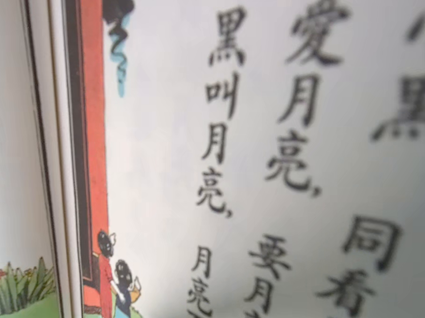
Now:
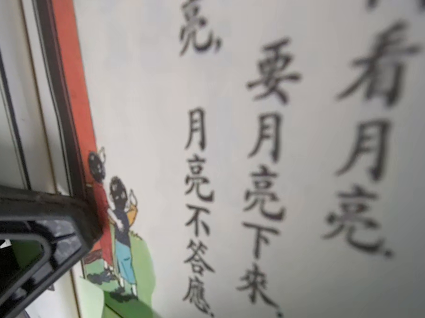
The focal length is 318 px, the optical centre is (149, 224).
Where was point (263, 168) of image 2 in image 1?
moved
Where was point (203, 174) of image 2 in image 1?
moved
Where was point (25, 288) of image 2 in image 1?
moved
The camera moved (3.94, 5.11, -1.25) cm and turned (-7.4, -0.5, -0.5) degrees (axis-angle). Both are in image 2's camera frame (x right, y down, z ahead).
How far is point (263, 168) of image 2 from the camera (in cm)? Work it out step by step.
Match in image 1: it moved, so can't triangulate
Depth ≈ 5.6 cm
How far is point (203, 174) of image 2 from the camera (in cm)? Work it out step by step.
Match in image 1: it moved, so can't triangulate
Depth ≈ 6.6 cm
